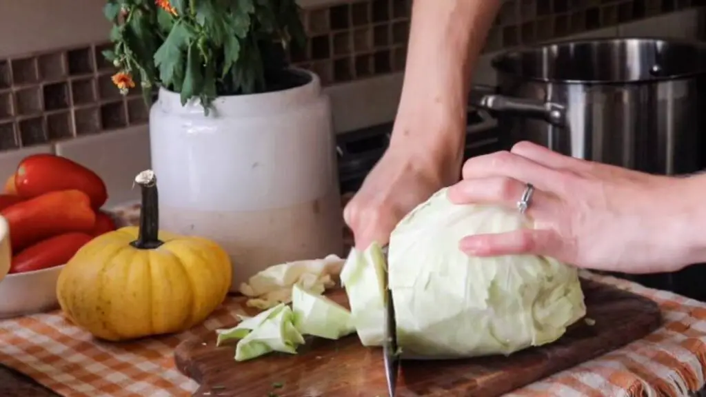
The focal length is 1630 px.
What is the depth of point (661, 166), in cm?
180.4
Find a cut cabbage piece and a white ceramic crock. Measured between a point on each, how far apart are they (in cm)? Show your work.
Cut cabbage piece: pixel (473, 286), depth ≈ 136.6 cm
White ceramic crock: pixel (251, 174), depth ≈ 154.7 cm
Gap across the image ≈ 21.9 cm
Depth gap = 154.7 − 136.6 = 18.1 cm
Straight-line distance = √(gap across the image² + depth gap²) = √(21.9² + 18.1²) = 28.4 cm
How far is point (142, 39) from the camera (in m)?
1.540
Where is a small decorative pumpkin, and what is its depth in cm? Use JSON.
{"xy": [144, 278], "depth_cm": 144.3}
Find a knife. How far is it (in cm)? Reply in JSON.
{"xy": [389, 337], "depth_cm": 133.7}
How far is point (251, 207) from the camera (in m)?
1.561
